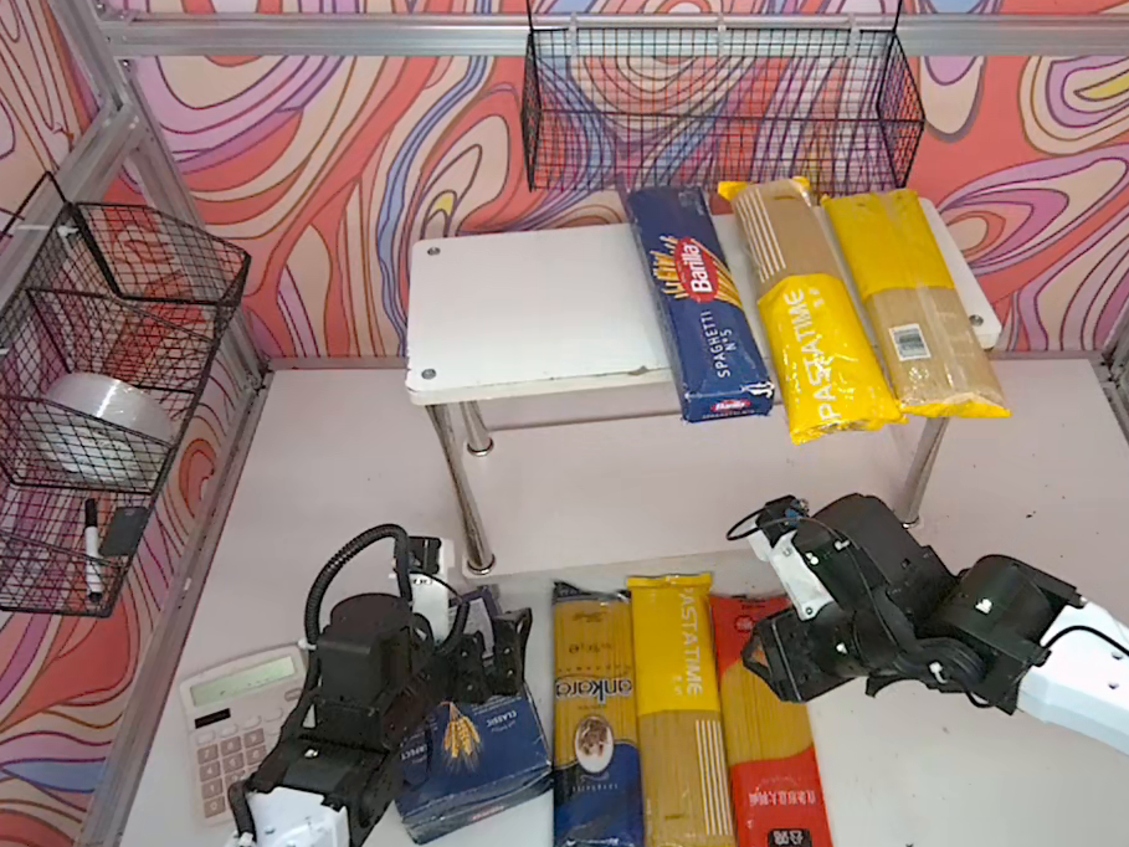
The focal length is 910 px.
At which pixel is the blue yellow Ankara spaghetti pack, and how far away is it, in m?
(598, 756), 0.867 m
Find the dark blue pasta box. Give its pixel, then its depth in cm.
(461, 761), 81.9 cm
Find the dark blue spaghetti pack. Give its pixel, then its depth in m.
(719, 355), 0.699 m
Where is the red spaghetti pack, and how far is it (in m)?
(783, 826), 0.822 m
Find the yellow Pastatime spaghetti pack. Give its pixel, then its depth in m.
(688, 832), 0.820 m
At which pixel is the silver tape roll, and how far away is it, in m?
(150, 415), 0.748 m
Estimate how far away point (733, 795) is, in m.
0.852
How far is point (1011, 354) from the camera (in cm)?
128.9
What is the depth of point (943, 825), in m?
0.864
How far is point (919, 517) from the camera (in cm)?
99.6
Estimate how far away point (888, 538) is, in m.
0.589
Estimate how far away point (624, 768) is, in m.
0.863
